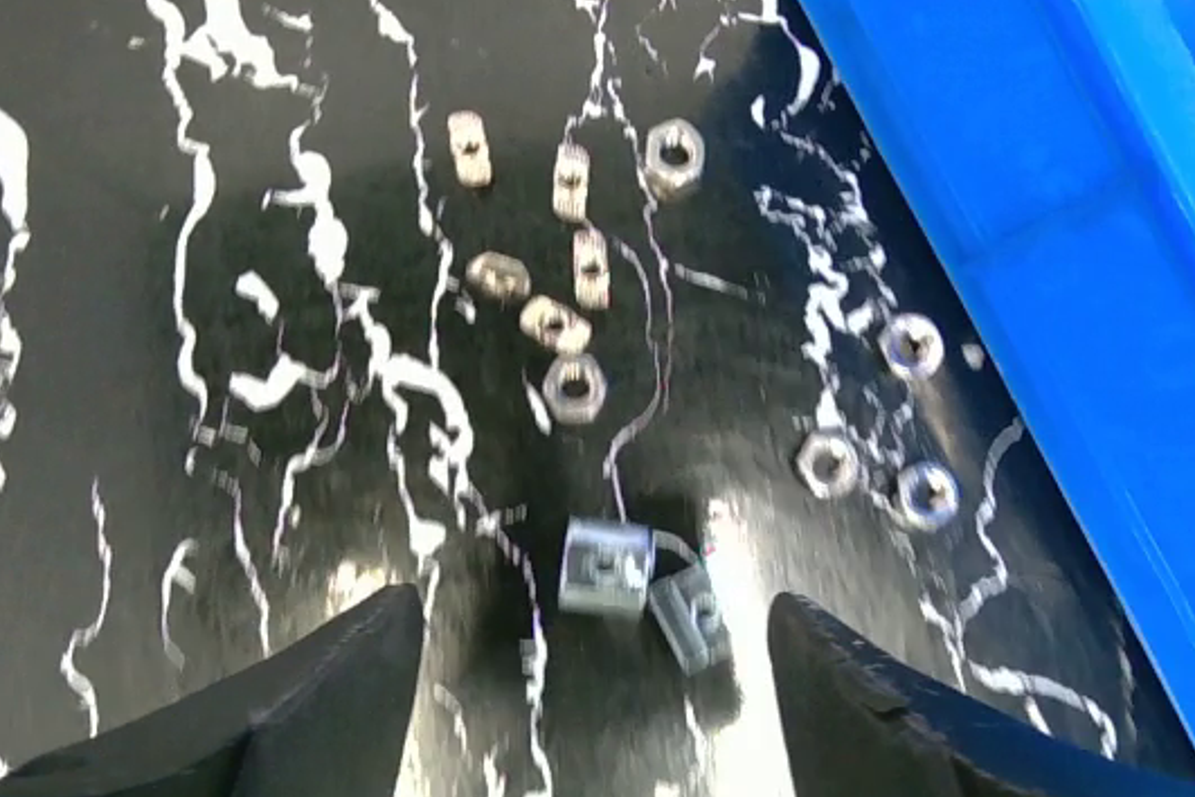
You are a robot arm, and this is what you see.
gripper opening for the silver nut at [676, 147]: 1.3 cm
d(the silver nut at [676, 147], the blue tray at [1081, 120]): 8.7 cm
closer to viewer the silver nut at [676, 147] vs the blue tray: the blue tray
